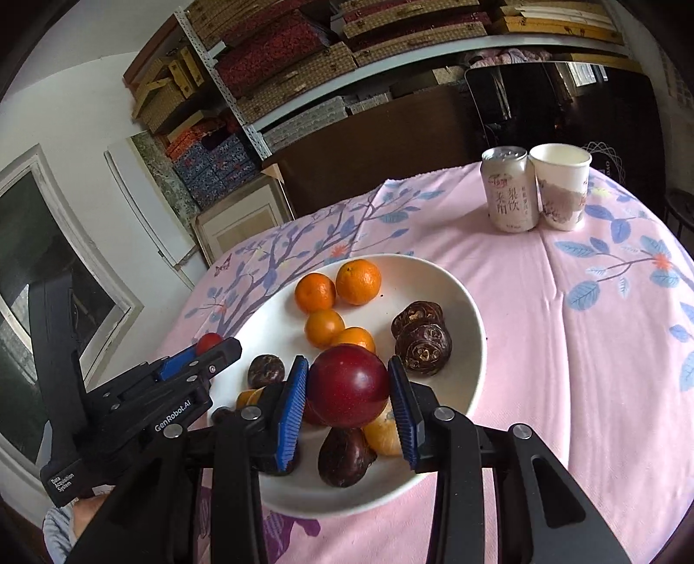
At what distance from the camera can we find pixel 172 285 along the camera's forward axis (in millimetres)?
1227

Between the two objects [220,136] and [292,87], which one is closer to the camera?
[292,87]

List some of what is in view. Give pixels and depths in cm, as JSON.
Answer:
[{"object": "drink can", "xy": [510, 188], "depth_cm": 22.3}, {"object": "dark red plum", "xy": [348, 385], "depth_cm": 10.5}, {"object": "white oval plate", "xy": [459, 303], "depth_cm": 19.5}, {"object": "paper cup", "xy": [561, 191], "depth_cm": 18.9}]

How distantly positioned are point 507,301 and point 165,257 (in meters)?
1.518

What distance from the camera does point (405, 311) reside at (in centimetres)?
21.6

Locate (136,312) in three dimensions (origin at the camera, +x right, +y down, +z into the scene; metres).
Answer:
(-1.062, 0.083, 1.024)

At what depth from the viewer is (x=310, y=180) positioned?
1.066m

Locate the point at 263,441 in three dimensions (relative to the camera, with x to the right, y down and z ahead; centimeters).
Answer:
(-2.5, 4.3, 6.8)

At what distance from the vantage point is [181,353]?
0.589 ft

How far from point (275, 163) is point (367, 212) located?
85.3 cm

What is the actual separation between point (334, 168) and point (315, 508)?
110.5cm

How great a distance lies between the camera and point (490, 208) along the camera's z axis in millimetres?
270

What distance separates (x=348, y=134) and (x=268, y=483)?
1.083 m

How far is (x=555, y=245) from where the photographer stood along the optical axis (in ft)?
0.696

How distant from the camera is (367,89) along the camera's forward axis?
2.874ft

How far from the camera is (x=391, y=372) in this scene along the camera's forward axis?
11.0 cm

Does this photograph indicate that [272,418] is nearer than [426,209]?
Yes

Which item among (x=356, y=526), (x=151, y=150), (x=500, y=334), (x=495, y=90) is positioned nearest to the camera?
(x=356, y=526)
